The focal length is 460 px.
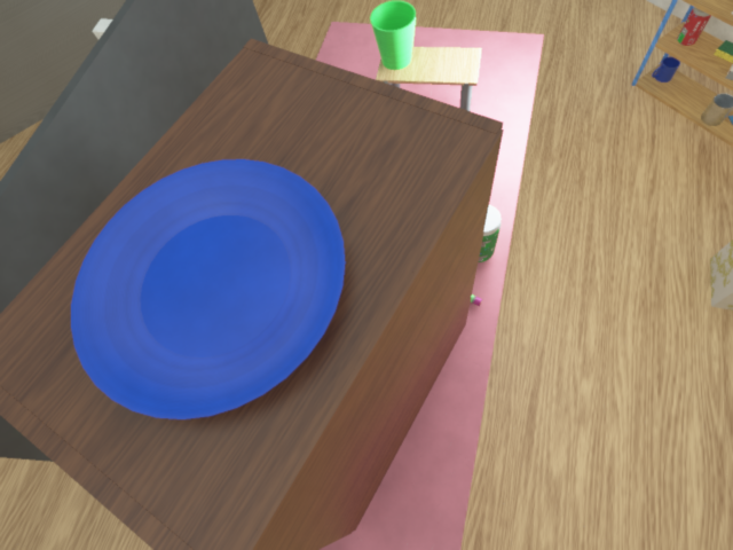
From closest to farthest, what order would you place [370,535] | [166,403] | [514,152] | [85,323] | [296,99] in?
1. [166,403]
2. [85,323]
3. [296,99]
4. [370,535]
5. [514,152]

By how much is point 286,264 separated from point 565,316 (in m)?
1.641

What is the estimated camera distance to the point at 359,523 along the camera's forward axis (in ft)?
2.424

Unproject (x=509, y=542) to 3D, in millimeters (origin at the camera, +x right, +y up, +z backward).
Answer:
(461, -864, -1483)

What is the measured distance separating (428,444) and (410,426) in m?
0.041

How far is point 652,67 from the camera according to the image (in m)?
2.234

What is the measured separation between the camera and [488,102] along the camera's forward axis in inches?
42.68

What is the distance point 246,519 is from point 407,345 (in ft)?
0.678

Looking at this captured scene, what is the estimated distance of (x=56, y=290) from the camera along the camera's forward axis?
1.275 feet

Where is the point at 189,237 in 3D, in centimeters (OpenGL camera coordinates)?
(-15.0, 3.2, -38.9)

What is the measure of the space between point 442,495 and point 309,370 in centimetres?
53.3

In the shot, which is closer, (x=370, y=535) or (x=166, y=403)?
(x=166, y=403)

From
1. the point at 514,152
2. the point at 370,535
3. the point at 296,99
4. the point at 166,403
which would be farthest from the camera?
the point at 514,152

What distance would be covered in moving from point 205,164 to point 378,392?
0.833 ft

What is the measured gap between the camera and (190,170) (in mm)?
400

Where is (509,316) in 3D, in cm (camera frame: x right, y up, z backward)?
(55.9, -16.4, -179.9)

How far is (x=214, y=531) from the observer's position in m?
0.293

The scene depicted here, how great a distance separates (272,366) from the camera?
1.045 feet

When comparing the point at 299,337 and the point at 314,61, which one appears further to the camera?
the point at 314,61

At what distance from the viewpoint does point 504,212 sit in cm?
95.3

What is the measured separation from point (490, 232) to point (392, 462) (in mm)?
431

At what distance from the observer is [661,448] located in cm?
153.9

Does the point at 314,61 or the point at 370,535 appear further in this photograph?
the point at 370,535
